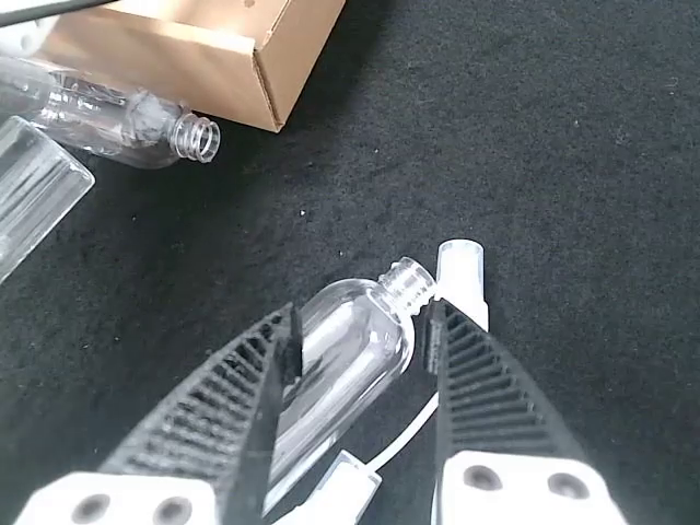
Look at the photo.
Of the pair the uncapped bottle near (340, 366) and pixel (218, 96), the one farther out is pixel (218, 96).
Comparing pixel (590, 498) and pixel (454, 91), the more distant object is pixel (454, 91).
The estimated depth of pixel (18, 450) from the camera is 18.5 centimetres.
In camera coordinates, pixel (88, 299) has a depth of 20.5 centimetres.
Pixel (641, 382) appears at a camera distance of 17.5 centimetres.
